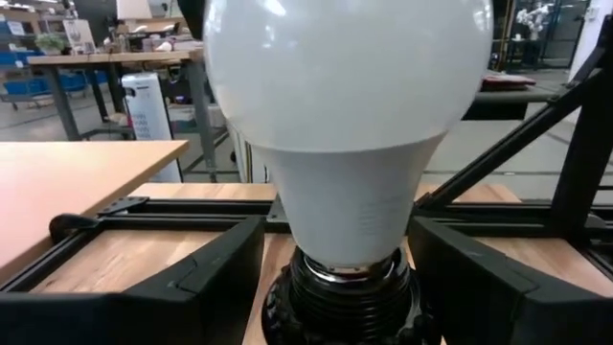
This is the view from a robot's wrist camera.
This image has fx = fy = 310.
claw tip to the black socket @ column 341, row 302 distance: 3.3 cm
